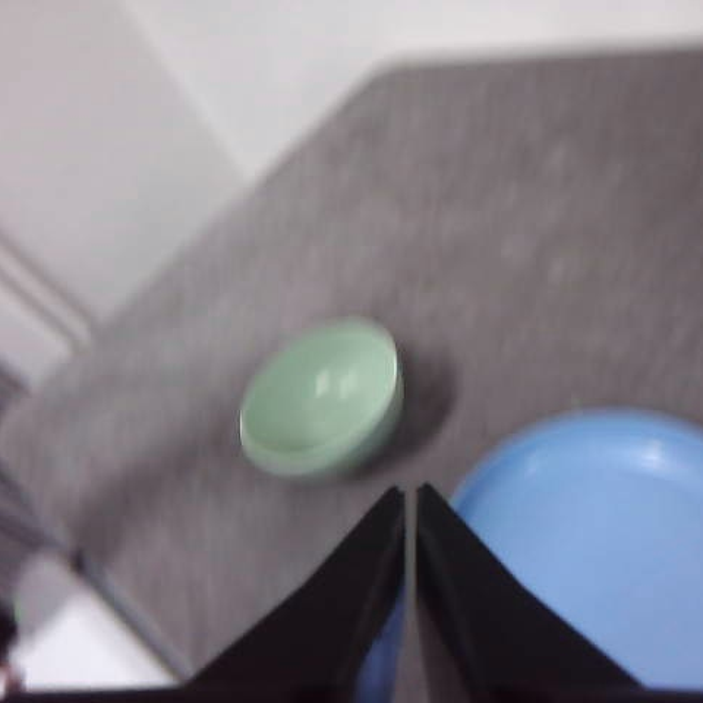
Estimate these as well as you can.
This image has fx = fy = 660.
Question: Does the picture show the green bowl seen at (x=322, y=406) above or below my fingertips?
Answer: Above.

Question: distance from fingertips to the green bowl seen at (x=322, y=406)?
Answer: 44.8 cm.

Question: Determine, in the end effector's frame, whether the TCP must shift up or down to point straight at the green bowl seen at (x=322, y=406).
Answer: Down.

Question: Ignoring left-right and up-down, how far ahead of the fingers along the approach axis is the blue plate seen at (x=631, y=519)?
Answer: 22.8 cm.

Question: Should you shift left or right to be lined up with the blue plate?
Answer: Right.

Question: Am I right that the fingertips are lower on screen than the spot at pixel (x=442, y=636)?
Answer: No.

